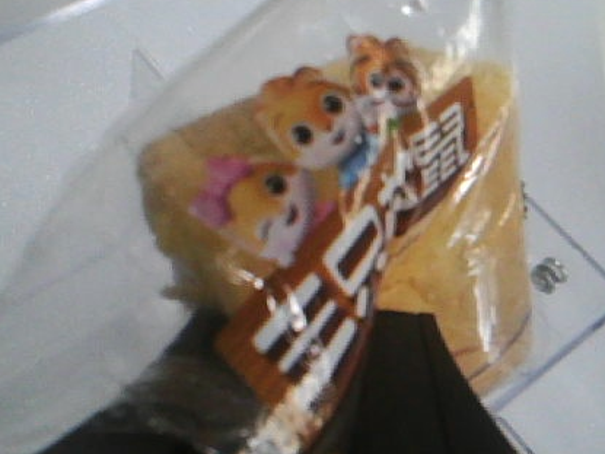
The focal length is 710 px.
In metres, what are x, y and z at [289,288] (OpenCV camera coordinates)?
(-0.002, 0.008, 0.092)

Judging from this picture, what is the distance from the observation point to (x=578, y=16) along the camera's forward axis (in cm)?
39.3

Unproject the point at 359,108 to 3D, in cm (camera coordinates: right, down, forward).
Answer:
(0.9, -1.8, 10.8)

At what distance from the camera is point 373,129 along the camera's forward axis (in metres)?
0.108

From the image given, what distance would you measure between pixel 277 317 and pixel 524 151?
0.925ft

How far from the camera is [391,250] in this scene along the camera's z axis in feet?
0.381

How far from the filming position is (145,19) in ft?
1.173

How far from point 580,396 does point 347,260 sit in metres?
0.224

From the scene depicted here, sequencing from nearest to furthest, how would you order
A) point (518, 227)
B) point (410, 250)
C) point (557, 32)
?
point (410, 250), point (518, 227), point (557, 32)

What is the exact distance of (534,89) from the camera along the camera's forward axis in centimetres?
36.4

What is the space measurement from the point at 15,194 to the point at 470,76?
228 millimetres

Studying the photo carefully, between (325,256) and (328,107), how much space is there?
0.075 feet

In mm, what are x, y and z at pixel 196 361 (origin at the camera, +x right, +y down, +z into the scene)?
(-13, 16, 89)

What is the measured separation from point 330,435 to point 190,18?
1.010 feet

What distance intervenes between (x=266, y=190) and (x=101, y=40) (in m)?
0.282

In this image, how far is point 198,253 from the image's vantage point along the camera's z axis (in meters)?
0.093

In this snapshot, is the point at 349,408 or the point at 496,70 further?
the point at 496,70

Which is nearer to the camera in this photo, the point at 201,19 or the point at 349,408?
the point at 349,408

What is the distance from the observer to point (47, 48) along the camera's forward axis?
1.120 ft

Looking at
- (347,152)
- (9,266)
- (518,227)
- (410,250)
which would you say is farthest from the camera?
(9,266)

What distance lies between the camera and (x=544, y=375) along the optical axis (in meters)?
0.290

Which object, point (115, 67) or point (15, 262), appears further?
point (115, 67)

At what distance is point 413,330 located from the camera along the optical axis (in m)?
0.109
